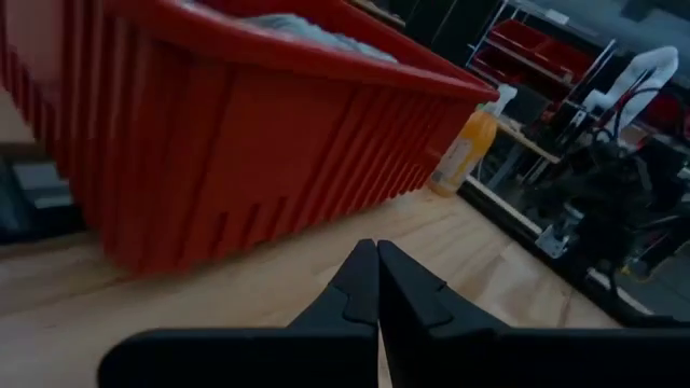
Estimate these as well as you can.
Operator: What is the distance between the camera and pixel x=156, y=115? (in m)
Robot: Estimated at 0.196 metres.
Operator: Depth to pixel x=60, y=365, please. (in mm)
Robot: Maybe 231 millimetres.
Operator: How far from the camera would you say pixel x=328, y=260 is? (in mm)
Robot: About 436 millimetres.
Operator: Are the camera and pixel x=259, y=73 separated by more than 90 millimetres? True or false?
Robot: True.
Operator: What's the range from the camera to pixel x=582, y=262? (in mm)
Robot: Approximately 691 millimetres.
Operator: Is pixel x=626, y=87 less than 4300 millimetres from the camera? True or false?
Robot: True.
